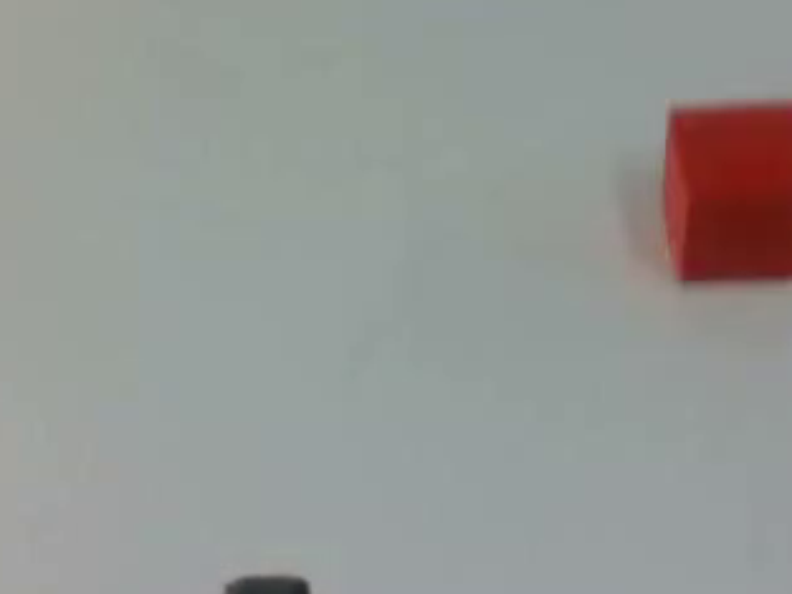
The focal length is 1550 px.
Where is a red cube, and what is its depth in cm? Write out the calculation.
Pixel: (742, 180)
Opposite edges: (744, 105), (750, 277)
Apparent span = sqrt((750 - 744)^2 + (277 - 105)^2) = 172 px
True span: about 6.2 cm
Distance = focal length * true span / apparent span = 1550 * 6.2 / 172 = 55.9 cm
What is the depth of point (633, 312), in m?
0.560
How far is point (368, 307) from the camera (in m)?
0.572
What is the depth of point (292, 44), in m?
0.692
